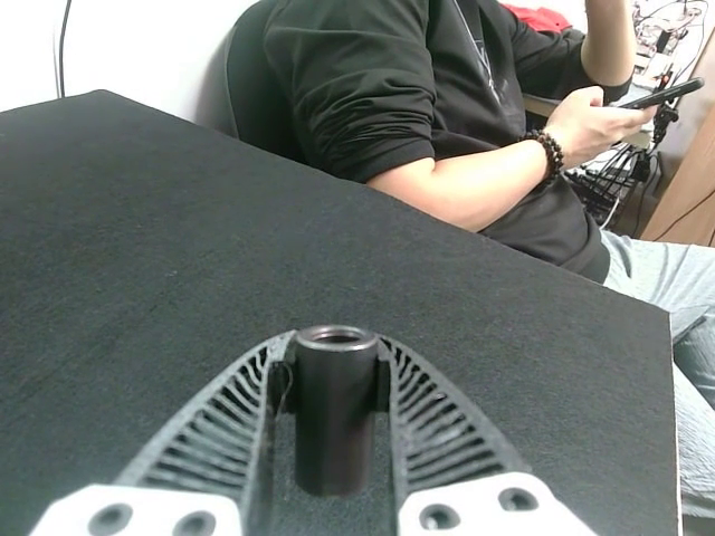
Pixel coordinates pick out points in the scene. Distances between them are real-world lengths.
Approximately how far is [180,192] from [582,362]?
0.314 m

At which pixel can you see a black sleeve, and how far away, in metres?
(336, 414), 0.121 metres

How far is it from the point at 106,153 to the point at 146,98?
0.266 meters

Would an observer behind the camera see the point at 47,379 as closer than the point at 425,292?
Yes

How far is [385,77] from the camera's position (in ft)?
1.584

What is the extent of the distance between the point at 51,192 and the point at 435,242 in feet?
0.933

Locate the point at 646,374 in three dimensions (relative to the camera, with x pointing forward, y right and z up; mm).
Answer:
(307, 167, -64)

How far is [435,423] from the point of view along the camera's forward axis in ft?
0.321

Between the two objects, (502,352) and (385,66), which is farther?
(385,66)

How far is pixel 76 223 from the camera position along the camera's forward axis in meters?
0.343

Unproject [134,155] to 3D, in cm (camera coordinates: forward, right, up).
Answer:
(43.3, -20.2, 9.6)

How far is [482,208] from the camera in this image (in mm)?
507

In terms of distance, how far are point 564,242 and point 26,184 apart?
0.557 m

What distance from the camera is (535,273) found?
14.60 inches

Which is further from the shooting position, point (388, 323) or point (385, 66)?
point (385, 66)

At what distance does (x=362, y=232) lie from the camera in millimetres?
385

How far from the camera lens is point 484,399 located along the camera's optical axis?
27.2cm

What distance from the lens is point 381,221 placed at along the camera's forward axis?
15.75 inches
